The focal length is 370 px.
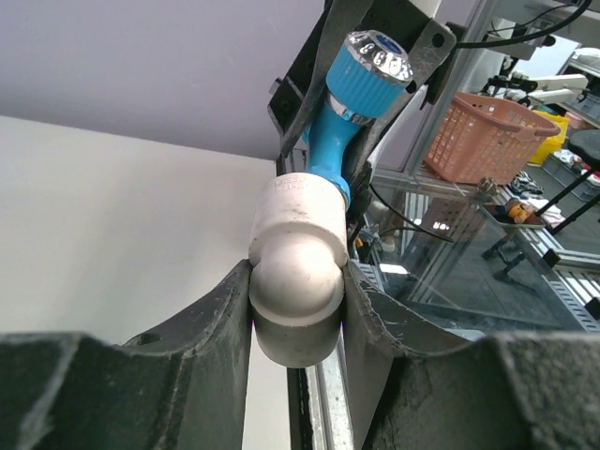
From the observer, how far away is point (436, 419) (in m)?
0.053

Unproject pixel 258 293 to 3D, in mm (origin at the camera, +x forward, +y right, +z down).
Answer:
(121, -15, 23)

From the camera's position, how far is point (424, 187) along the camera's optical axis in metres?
0.832

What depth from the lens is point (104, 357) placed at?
0.132 ft

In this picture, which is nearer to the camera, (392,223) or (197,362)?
(197,362)

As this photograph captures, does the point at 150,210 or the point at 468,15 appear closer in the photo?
the point at 150,210

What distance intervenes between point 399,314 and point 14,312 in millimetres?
433

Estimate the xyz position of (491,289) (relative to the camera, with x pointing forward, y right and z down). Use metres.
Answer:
(0.597, 0.311, 0.105)

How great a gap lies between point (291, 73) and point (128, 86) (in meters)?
0.588

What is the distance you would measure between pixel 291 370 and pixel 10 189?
0.464m

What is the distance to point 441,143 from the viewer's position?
2.805ft

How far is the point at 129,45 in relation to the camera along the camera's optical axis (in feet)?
2.125

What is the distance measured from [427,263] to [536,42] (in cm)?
63.4

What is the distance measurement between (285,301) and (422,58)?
178 mm

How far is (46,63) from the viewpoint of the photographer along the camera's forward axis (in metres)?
0.651

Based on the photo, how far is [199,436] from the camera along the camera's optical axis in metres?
0.072

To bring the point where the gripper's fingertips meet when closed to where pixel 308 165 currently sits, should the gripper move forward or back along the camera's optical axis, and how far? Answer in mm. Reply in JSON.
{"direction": "forward", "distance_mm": 38}

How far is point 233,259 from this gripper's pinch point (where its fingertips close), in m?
0.373

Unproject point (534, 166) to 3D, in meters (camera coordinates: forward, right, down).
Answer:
(3.548, 2.278, -0.582)

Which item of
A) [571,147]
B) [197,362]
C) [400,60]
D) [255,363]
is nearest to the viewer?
[197,362]

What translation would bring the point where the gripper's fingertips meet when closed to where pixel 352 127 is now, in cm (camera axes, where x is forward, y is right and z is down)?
(4.0, 2.8, -6.9)

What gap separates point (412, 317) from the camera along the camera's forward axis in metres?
0.089

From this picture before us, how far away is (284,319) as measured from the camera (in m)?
0.118

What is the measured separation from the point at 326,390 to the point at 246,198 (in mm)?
352

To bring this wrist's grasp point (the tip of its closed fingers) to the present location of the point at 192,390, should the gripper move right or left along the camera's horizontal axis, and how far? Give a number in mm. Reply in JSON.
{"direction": "left", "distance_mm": 17}

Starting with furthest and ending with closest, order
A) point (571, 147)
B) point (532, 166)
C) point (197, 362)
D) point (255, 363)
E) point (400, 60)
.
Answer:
point (532, 166) → point (571, 147) → point (255, 363) → point (400, 60) → point (197, 362)
